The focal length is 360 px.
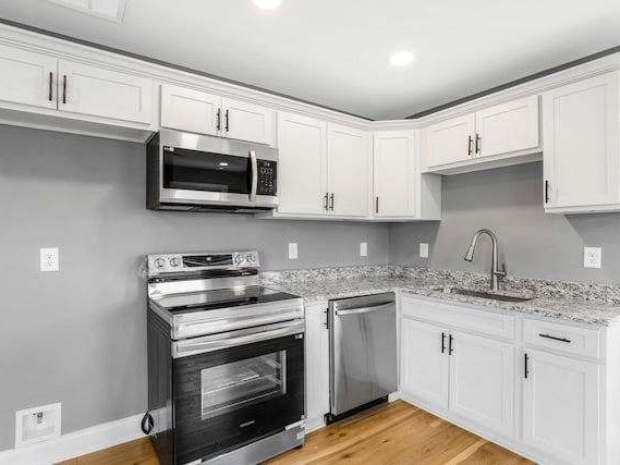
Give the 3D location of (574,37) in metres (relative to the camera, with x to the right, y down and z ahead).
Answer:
(1.50, -1.11, 2.08)

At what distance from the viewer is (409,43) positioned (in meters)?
2.12

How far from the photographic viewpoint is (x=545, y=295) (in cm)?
248

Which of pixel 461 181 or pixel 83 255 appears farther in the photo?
pixel 461 181

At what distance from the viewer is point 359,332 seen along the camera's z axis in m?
2.54

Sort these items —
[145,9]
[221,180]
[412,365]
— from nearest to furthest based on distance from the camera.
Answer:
[145,9] → [221,180] → [412,365]

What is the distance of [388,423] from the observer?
8.12 feet

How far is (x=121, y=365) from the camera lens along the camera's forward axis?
222 cm

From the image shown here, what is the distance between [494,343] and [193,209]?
2052 millimetres

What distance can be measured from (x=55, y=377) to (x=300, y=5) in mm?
2426

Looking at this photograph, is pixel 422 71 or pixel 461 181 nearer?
pixel 422 71

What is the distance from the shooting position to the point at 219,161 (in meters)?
2.18

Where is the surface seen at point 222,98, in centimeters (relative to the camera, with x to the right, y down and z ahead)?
(-56, -85, 226)

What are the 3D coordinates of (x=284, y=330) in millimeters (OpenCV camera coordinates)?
(-150, 577, 2100)

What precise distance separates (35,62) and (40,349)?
4.98 ft

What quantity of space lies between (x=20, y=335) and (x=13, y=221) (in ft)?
2.07

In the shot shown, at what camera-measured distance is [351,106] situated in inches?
125

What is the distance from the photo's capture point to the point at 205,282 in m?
2.41

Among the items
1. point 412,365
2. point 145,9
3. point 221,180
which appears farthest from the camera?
point 412,365

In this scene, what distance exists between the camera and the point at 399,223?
3.57 meters

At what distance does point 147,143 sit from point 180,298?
1010mm

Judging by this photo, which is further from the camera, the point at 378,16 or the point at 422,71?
the point at 422,71

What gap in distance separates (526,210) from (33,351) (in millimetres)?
3260
